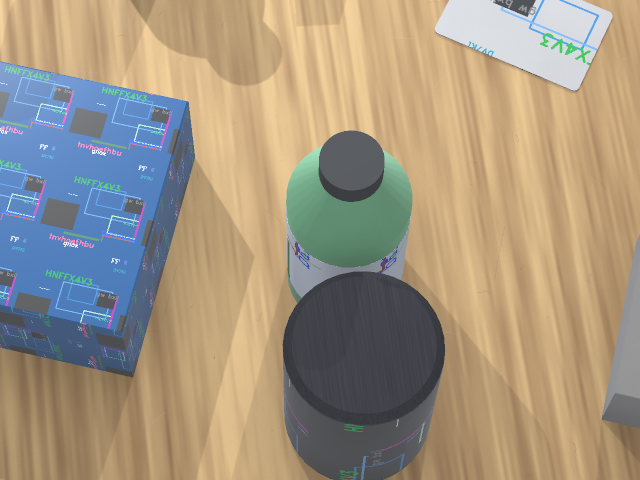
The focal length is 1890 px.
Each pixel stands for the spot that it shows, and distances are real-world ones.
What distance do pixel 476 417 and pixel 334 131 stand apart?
0.576 ft

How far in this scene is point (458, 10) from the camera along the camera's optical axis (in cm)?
104.6

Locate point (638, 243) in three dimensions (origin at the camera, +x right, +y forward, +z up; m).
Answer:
(0.165, 0.979, -0.002)

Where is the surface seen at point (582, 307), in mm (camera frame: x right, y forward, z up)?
(136, 981, -35)

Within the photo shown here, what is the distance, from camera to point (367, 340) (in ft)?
2.810

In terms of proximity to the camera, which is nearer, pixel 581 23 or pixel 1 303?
pixel 1 303

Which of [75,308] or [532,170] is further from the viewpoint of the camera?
[532,170]

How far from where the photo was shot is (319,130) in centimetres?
101.8

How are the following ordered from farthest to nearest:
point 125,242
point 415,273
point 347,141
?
point 415,273, point 125,242, point 347,141

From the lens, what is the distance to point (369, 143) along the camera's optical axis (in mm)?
861

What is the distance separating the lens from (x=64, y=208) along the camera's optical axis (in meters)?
0.925

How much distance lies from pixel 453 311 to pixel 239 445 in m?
0.132

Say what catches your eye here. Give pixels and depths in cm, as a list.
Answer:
- bottle (346, 212): 87.1 cm

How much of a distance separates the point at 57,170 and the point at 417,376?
215 millimetres

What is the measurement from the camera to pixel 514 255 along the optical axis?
99.2 centimetres

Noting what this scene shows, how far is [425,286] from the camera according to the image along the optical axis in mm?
985

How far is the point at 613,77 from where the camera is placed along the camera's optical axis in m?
1.032

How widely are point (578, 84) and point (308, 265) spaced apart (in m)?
0.210
